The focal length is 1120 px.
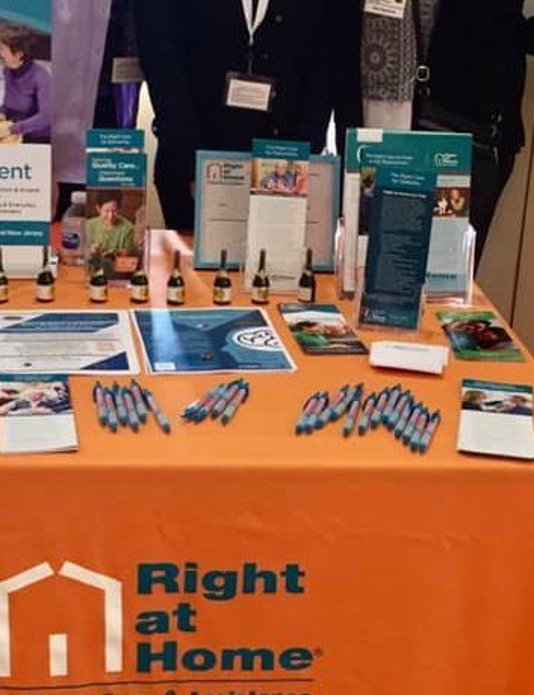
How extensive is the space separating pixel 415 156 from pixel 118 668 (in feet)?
2.66

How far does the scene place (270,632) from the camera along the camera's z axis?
51.0 inches

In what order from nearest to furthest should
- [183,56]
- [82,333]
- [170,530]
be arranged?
[170,530], [82,333], [183,56]

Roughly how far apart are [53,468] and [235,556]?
23cm

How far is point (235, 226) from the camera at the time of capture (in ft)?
5.76

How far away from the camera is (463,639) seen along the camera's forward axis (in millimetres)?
1331

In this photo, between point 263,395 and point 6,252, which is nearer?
point 263,395

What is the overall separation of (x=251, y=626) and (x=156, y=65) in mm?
1049

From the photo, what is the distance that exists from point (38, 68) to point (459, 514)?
2.90 feet

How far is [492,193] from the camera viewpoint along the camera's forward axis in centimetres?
226

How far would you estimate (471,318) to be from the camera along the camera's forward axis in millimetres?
1657

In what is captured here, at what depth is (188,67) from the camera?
2.02 metres

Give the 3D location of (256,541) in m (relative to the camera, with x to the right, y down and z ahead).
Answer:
(-0.01, 0.21, 1.26)

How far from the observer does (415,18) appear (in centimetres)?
210

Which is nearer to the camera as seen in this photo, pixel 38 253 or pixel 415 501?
pixel 415 501

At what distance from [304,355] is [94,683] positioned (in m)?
0.50

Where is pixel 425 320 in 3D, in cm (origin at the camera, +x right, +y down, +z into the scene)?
(23, -4, 165)

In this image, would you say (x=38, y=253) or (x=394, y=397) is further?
(x=38, y=253)

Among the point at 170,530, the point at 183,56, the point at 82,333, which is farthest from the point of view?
the point at 183,56

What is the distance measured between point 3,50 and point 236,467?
0.76 meters

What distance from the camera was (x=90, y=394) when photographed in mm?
1352

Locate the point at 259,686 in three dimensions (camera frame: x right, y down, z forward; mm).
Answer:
(-10, 386, 1315)

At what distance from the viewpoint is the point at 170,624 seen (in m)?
1.28
